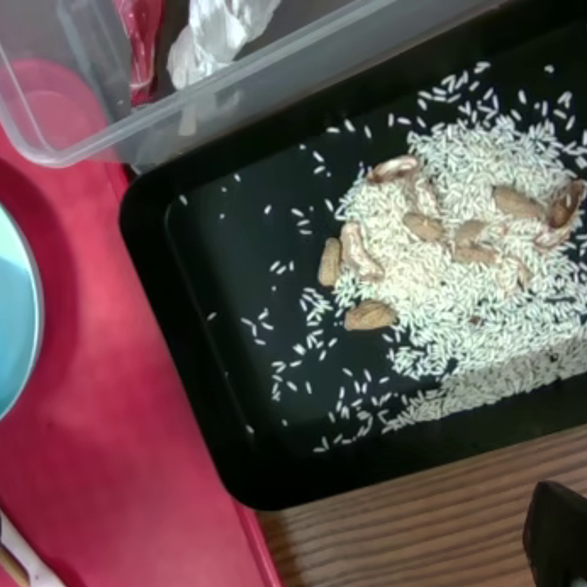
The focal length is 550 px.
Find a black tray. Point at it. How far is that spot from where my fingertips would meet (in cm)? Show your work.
Where the fingertips would meet: at (260, 506), depth ~ 9.5 cm
Black tray: at (204, 255), depth ~ 31.4 cm
Ahead = object depth - fingertip depth = 31.4 - 9.5 = 21.9 cm
Right of the fingertips ~ -3.2 cm
Down from the fingertips ~ -6.3 cm
Straight-line distance = sqrt(ahead**2 + right**2 + down**2) = sqrt(21.9**2 + (-3.2)**2 + (-6.3)**2) = 23.0 cm
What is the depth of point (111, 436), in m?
0.341
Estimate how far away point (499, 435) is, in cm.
26.9
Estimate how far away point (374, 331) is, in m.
0.299
